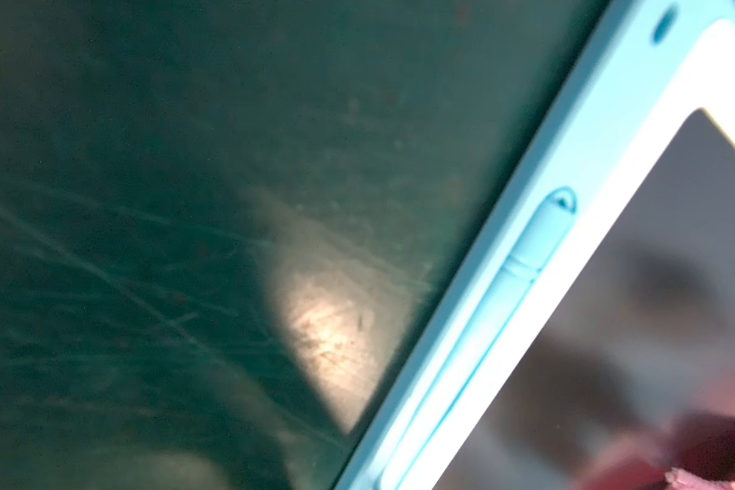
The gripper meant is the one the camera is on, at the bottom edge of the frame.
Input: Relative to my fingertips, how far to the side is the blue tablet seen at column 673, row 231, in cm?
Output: right: 6.8 centimeters
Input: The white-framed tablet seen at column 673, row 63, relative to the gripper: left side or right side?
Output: right
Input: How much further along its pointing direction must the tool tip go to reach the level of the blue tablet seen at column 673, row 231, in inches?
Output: about 0.6 inches
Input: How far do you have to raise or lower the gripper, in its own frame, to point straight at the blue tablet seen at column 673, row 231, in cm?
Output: up: 5.4 centimeters
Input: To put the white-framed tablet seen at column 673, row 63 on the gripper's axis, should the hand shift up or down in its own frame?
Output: up
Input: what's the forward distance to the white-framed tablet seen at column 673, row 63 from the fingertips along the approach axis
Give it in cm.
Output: about 0.7 centimeters
